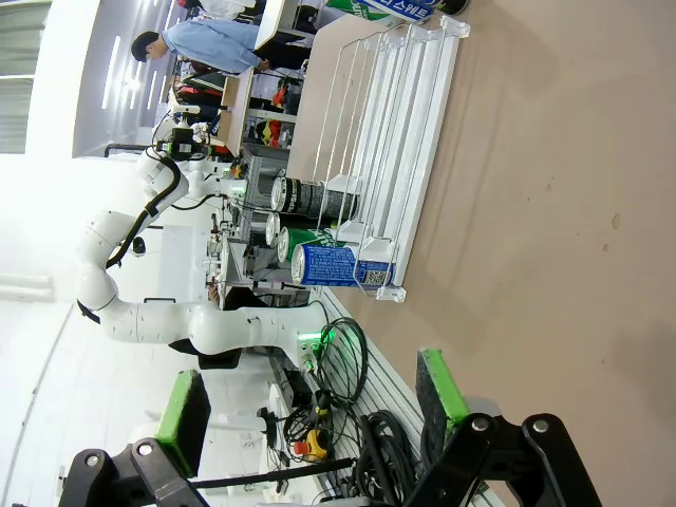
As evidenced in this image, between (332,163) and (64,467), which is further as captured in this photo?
(64,467)

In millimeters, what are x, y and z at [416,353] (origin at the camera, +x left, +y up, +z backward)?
(-100, -119, -482)

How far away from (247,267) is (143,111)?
14.162 ft

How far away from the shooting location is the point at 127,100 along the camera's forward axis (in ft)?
15.932

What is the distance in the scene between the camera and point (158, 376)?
129.63 inches

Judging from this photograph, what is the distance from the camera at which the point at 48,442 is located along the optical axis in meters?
2.169

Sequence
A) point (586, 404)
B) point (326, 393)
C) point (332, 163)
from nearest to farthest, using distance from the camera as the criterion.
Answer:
point (586, 404) → point (332, 163) → point (326, 393)

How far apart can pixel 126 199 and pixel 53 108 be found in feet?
4.357

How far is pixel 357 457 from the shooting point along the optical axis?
2.708 ft

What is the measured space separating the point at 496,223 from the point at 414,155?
0.595ft

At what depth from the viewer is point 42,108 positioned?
289.1 centimetres

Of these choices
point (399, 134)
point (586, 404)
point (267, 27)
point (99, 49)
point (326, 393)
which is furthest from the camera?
point (99, 49)

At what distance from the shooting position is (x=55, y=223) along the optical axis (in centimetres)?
335.6

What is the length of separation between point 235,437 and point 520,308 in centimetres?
284.8

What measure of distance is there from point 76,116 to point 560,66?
4.360 m

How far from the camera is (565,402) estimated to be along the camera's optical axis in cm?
27.3

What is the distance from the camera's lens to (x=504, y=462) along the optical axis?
0.087 m

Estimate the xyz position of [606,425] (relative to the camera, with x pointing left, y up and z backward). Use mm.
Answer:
(-212, -129, -231)

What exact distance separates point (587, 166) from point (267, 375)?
12.671 ft

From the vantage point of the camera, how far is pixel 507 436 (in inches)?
3.69

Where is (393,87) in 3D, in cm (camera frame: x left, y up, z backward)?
(-8.6, 27.7, -56.4)

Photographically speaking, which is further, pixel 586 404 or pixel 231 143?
pixel 231 143

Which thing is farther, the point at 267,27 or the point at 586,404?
the point at 267,27
